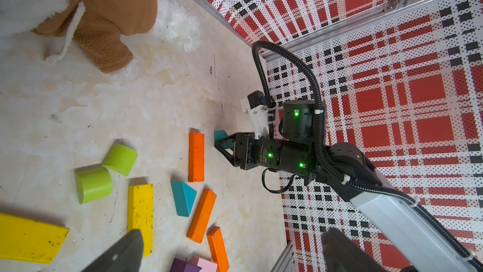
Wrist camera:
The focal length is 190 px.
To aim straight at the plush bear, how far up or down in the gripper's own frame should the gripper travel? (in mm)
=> 110 millimetres up.
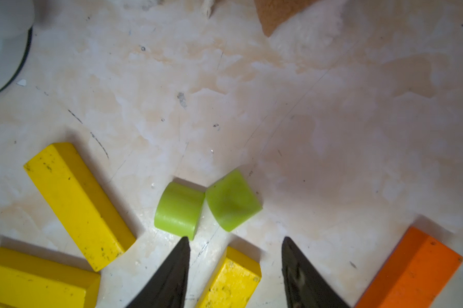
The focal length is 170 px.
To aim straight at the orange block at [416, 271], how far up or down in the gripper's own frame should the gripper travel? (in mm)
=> 41 millimetres down.
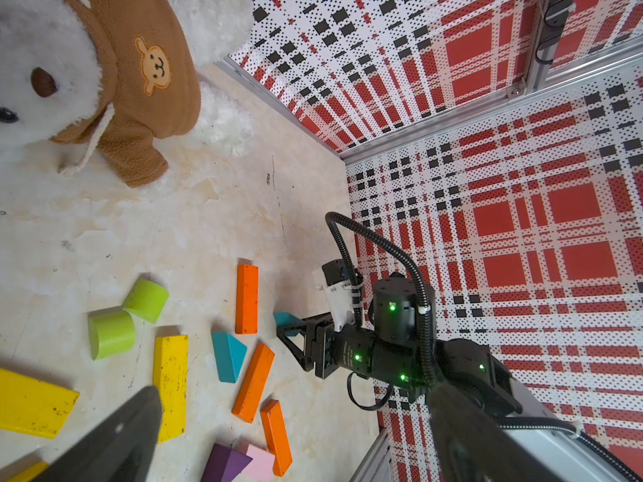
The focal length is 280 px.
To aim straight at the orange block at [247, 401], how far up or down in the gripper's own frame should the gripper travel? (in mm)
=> 239 millimetres down.
